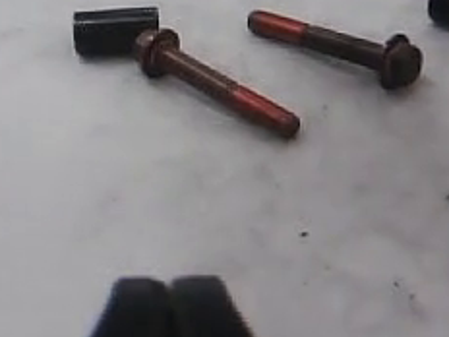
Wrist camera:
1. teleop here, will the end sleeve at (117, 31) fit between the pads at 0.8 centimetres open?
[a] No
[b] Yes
[a] No
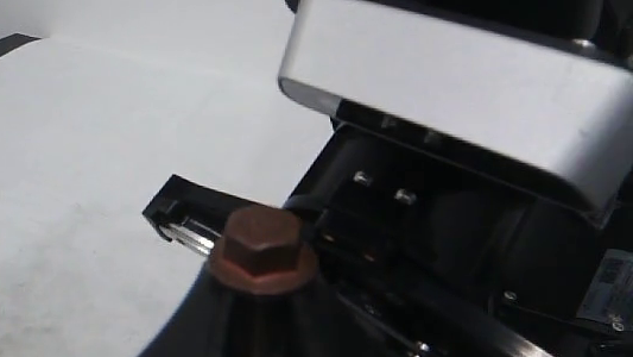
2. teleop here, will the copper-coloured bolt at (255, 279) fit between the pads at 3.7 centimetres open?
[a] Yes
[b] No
[a] Yes
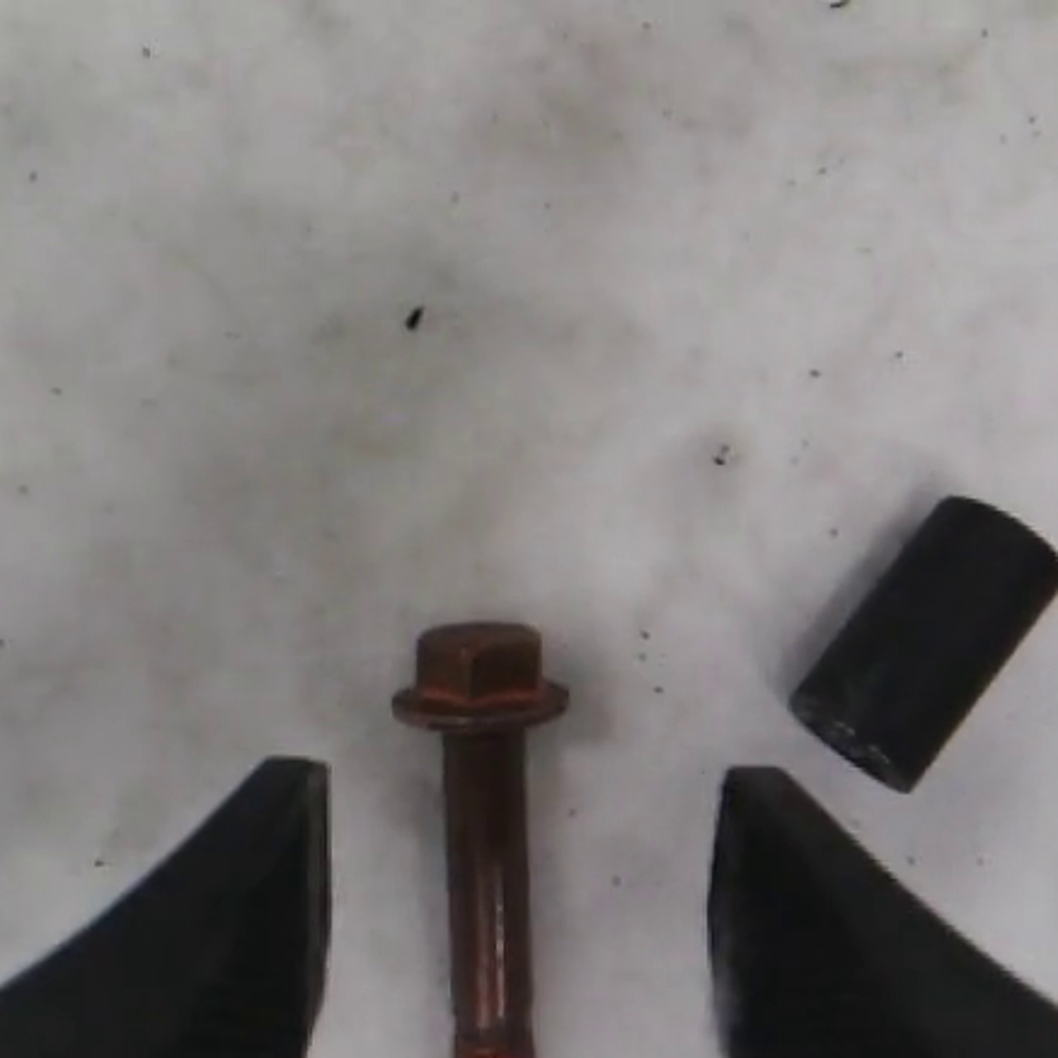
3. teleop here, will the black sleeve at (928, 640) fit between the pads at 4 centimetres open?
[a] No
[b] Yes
[b] Yes
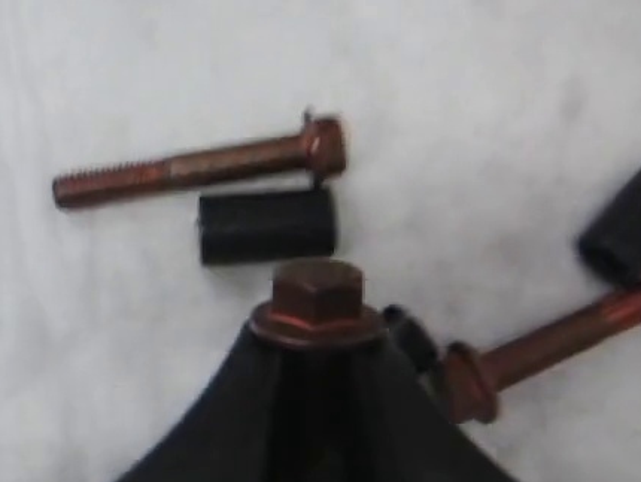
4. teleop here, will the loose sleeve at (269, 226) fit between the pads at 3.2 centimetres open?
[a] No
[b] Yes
[b] Yes
